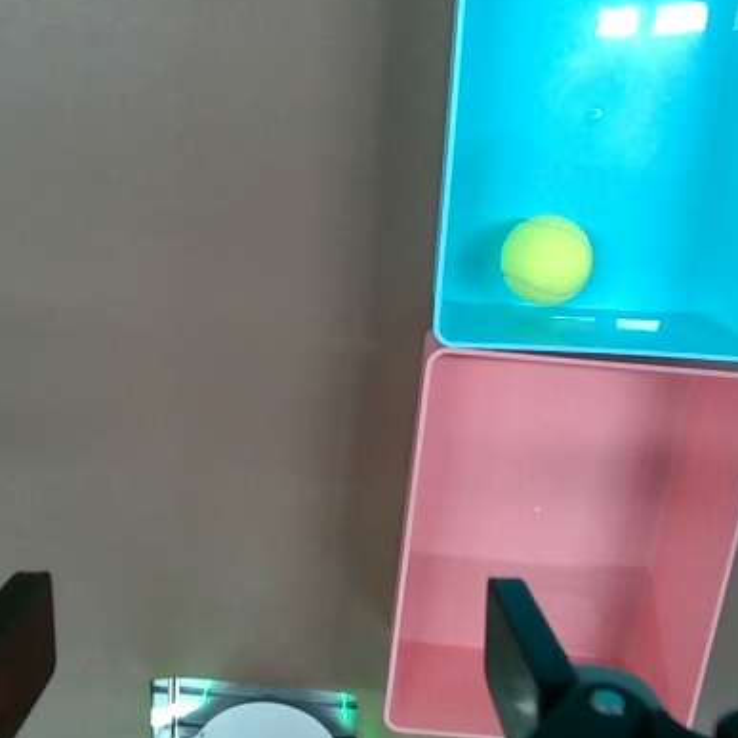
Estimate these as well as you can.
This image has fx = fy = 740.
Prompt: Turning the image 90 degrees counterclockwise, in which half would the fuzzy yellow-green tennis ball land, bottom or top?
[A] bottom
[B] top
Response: [B] top

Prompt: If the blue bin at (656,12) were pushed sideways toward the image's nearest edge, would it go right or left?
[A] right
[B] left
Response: [A] right

